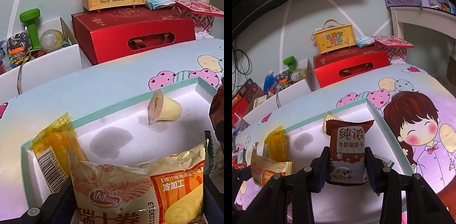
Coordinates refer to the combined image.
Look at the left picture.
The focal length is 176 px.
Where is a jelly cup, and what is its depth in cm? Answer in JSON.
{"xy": [163, 108], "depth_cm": 22.2}
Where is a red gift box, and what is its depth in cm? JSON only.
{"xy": [135, 34], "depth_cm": 41.3}
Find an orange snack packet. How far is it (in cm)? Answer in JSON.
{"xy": [55, 148], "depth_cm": 16.4}
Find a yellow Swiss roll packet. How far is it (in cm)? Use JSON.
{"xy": [141, 191], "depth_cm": 8.9}
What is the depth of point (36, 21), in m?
0.456
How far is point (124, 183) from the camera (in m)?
0.092
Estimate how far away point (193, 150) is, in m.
0.107
